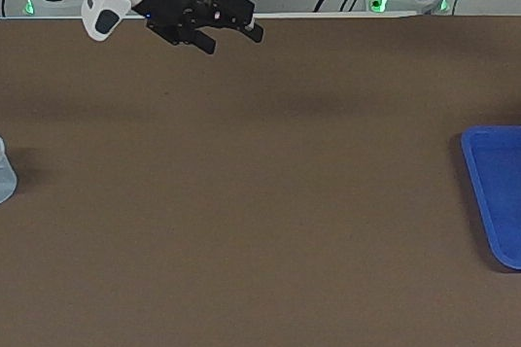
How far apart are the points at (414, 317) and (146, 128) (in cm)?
54.6
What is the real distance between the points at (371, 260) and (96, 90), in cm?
58.3
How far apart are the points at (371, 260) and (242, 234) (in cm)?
20.7
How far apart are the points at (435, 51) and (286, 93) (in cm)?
32.1
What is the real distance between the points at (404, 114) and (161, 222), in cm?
48.6
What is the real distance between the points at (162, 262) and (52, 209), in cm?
20.9
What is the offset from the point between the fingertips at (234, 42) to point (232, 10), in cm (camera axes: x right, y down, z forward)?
-0.1, -2.4, -10.0
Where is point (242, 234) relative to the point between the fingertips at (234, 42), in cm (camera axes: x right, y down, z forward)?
1.0, 28.9, 13.4
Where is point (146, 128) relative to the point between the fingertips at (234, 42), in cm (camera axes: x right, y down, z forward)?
-16.3, 11.8, 24.8
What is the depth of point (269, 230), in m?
0.964
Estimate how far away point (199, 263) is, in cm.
92.6
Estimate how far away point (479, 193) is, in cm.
97.9
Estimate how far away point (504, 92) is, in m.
1.134
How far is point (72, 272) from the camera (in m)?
0.915
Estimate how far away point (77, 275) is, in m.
0.913
